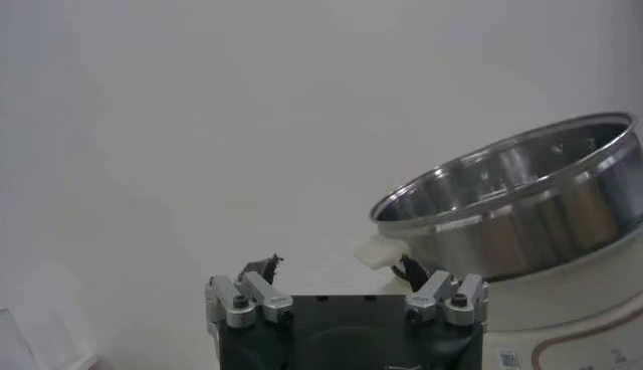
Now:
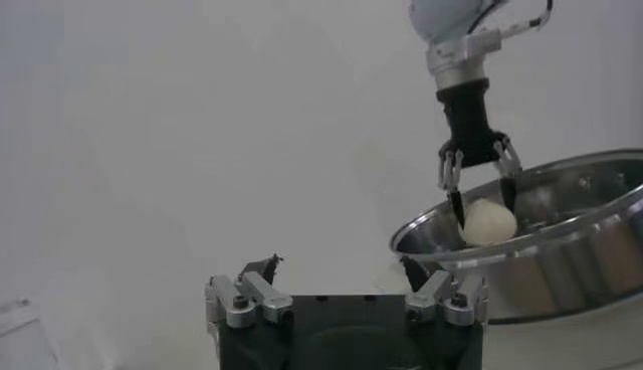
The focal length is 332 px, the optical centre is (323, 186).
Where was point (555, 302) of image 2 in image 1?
[528, 259]
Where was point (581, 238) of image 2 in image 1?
[552, 196]
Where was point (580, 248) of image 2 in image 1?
[551, 206]
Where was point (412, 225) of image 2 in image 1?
[393, 197]
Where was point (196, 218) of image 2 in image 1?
[173, 199]
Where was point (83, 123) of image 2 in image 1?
[46, 100]
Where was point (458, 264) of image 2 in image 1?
[437, 228]
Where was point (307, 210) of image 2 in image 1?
[287, 188]
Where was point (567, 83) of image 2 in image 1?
[541, 57]
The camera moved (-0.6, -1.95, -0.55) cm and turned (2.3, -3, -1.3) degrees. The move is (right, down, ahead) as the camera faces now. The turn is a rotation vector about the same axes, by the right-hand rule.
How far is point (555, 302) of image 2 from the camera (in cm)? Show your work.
Same point in image 1: (528, 259)
Lens distortion: small
With the camera's turn undone = (528, 259) rotated by (-2.3, 3, 1.3) degrees = (553, 281)
Shift in y = 281 - 302 = -21 px
Pixels from centre = 281 - 186 = 95 px
Depth = (focal length * move down - pixels from centre * move ahead) / shift = (332 * (-1.95) - 95 * (-0.55)) / (-21) = (-647.4 - (-52.25)) / (-21) = -595.15 / (-21) = 28.3 cm
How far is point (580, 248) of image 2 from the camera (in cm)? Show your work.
Same point in image 1: (551, 206)
Lens distortion: small
With the camera's turn undone = (551, 206) rotated by (-2.3, 3, 1.3) degrees = (578, 226)
Shift in y = 226 - 248 = -22 px
Pixels from centre = 226 - 186 = 40 px
Depth = (focal length * move down - pixels from centre * move ahead) / shift = (332 * (-1.95) - 40 * (-0.55)) / (-22) = (-647.4 - (-22)) / (-22) = -625.4 / (-22) = 28.4 cm
